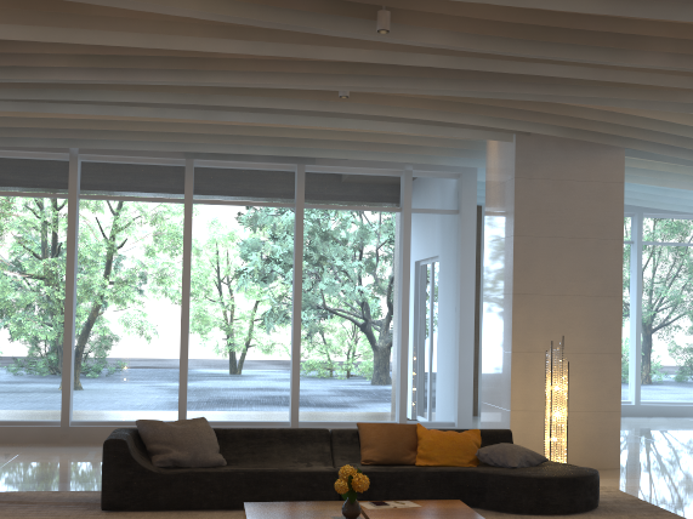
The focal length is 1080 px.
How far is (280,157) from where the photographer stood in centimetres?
1359

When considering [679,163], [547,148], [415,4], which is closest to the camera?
[415,4]

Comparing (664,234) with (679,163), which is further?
(664,234)

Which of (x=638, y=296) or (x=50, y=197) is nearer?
(x=50, y=197)

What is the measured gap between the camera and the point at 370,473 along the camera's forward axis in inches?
347

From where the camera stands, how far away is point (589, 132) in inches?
443

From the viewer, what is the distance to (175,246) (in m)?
13.6

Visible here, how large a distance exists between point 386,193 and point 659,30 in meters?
6.60

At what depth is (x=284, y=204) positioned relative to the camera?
13765mm

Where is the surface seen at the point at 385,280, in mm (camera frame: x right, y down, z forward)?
(508, 277, 13957)

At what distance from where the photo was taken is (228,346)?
538 inches

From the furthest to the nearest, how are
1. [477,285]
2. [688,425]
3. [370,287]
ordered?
[477,285] > [688,425] > [370,287]

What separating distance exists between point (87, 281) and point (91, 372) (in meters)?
1.12

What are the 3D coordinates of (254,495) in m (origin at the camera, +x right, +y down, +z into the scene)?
(-0.74, 1.89, 8.66)

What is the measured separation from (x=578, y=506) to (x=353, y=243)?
602 centimetres

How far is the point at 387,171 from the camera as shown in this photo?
549 inches

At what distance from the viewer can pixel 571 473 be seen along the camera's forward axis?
345 inches

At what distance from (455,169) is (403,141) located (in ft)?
4.34

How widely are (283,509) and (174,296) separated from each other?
6466 mm

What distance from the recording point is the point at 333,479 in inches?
344

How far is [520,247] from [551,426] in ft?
6.69

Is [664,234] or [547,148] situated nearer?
[547,148]

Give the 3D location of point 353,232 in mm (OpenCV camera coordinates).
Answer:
(100, -351, 13933)
